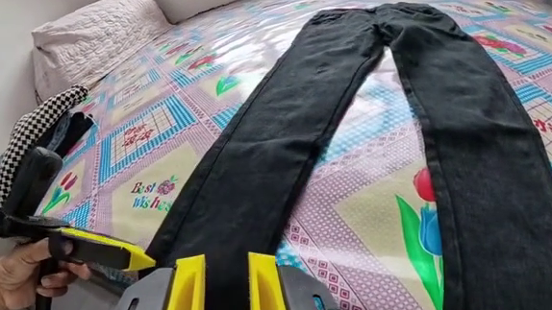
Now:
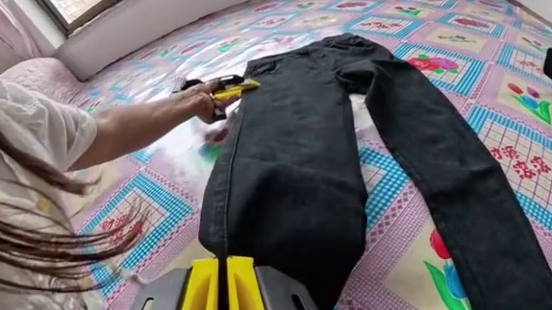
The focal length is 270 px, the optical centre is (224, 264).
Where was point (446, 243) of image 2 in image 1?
[434, 182]
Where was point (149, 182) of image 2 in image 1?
[175, 101]
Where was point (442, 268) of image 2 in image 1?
[420, 210]
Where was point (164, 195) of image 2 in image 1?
[180, 110]
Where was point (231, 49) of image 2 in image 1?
[306, 7]
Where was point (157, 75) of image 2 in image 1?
[232, 22]
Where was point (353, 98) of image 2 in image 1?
[386, 48]
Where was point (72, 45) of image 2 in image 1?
out of view
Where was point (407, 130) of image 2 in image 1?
[434, 78]
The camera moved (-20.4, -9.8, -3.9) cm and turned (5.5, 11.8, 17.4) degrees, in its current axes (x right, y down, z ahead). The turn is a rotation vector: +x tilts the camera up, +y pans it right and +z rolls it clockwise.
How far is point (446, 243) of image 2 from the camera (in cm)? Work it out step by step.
Same point in image 1: (434, 182)
Lens distortion: too large to triangulate
Estimated depth ≈ 35.3 cm
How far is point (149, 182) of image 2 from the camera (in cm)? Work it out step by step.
Same point in image 1: (175, 101)
Lens distortion: too large to triangulate
Estimated depth ≈ 73.5 cm
